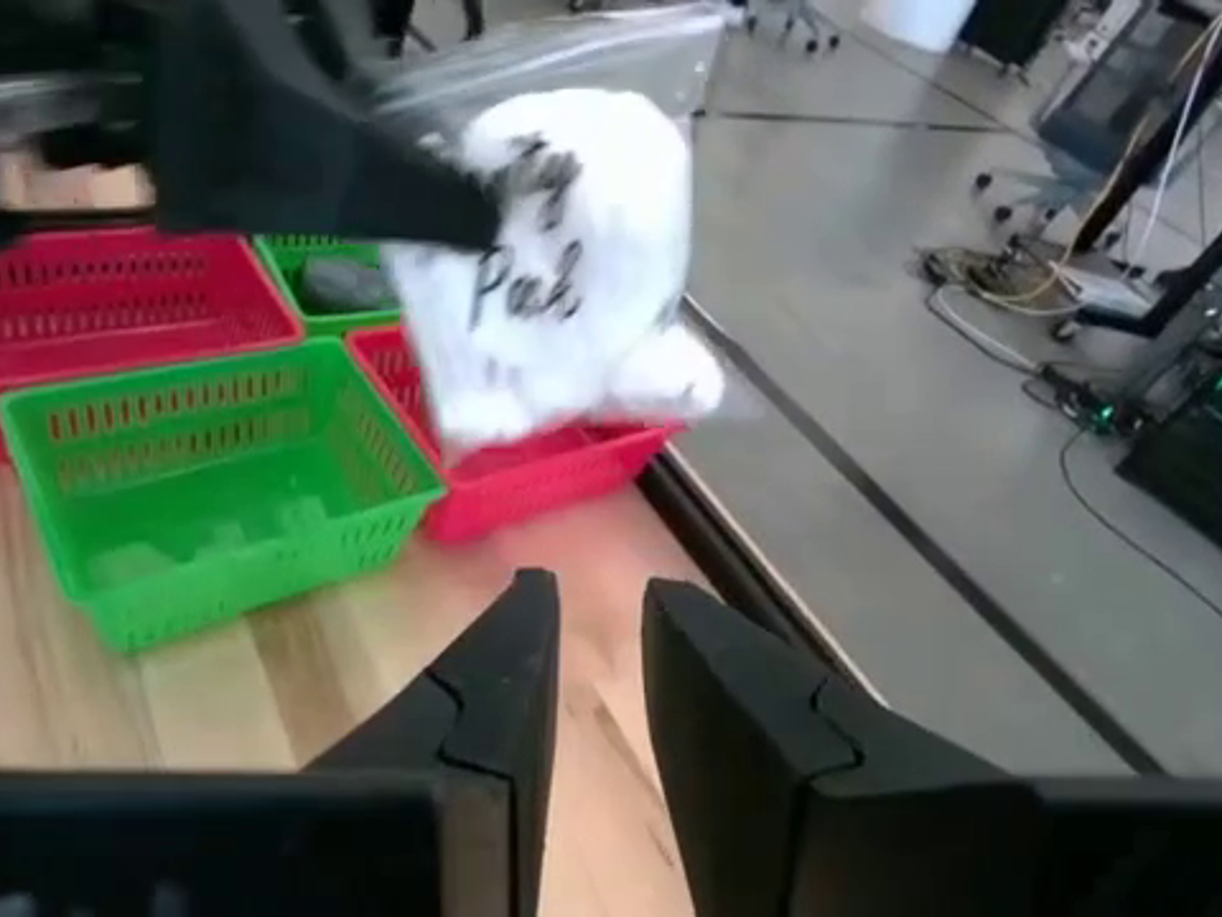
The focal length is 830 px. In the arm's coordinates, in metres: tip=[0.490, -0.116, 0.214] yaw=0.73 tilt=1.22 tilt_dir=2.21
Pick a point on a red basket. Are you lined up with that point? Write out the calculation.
Red basket: at (576, 462)
Going straight down, the gripper lands: below the picture
Error right in the picture ≈ 0.057 m
Error up in the picture ≈ 0.231 m
Picture right, in the arm's axes = (cos(yaw), sin(yaw)) = (cos(0.73), sin(0.73)) = (0.745, 0.667)
Picture up, in the arm's axes = (-sin(yaw), cos(yaw)) = (-0.667, 0.745)
Move = error right × picture right + error up × picture up = 0.057 × (0.745, 0.667) + 0.231 × (-0.667, 0.745) = (-0.112, 0.210) m
New position = tip + move = (0.490, -0.116) + (-0.112, 0.210) = (0.378, 0.094) m
Length of the move = √((-0.112)² + 0.210²) = 0.238 m
Lined up (within 0.02 m)? 0.238 ≥ 0.02, so no
